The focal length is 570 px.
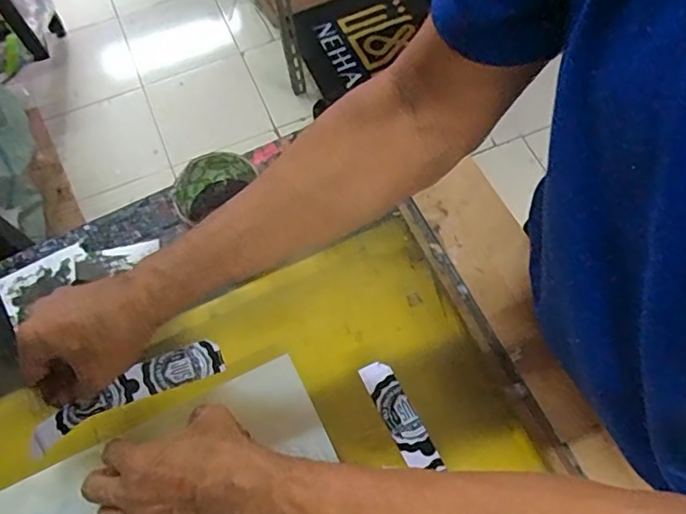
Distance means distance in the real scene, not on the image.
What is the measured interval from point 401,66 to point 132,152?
128.2 cm

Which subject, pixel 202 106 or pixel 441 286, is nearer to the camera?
pixel 441 286

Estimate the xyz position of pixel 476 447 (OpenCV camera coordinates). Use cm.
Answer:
(11.9, 16.9, 50.5)

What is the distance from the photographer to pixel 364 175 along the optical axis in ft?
1.27

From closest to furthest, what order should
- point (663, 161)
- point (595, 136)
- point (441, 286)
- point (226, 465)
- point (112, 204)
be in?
point (663, 161), point (595, 136), point (226, 465), point (441, 286), point (112, 204)

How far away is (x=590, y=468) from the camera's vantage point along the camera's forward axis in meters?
0.45

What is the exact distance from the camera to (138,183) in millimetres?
1485

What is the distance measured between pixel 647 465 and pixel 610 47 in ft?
0.81

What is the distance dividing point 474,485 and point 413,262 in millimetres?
252

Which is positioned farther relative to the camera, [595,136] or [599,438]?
[599,438]

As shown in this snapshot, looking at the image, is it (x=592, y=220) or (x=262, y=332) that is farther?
(x=262, y=332)

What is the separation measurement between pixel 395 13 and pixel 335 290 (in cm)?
131.6

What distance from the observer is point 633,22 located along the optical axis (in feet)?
0.76

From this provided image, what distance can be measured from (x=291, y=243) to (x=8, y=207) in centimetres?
109.1

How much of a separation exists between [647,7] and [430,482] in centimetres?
25.0

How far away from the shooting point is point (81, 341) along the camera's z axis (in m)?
0.40

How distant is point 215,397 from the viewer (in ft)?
1.58

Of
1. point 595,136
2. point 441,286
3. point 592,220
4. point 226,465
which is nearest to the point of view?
point 595,136

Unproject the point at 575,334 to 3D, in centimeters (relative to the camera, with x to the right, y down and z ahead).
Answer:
(15.5, 5.2, 37.9)

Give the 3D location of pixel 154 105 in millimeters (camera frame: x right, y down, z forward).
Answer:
(-518, -416, 1558)

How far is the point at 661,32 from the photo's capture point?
21.7 cm

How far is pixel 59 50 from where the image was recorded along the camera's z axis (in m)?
1.62

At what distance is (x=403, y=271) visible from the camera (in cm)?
52.4
